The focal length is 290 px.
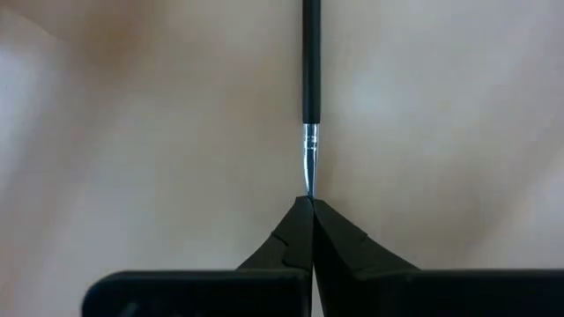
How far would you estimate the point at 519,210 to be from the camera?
4.26 inches

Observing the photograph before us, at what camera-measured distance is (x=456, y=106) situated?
0.098m

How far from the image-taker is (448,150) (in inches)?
4.01

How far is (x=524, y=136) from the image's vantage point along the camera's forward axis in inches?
3.98

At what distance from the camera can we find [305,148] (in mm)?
100

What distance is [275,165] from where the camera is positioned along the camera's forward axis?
0.335 ft

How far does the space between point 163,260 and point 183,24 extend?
86 mm

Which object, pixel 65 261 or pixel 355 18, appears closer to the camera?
pixel 355 18

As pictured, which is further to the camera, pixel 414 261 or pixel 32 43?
pixel 414 261

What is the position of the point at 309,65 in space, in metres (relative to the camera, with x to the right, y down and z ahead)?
(0.008, -0.031, 0.092)

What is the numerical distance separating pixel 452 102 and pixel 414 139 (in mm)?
18

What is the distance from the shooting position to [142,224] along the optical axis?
10.7cm

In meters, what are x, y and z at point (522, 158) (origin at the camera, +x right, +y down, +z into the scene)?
(0.087, -0.001, 0.103)

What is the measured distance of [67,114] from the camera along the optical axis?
0.316 feet

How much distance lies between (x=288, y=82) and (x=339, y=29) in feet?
0.076

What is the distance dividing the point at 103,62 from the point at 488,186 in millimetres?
142

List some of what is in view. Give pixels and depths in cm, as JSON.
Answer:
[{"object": "thin dark-handled paintbrush", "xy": [310, 61], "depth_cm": 9.2}]

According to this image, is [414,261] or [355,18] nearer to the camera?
[355,18]
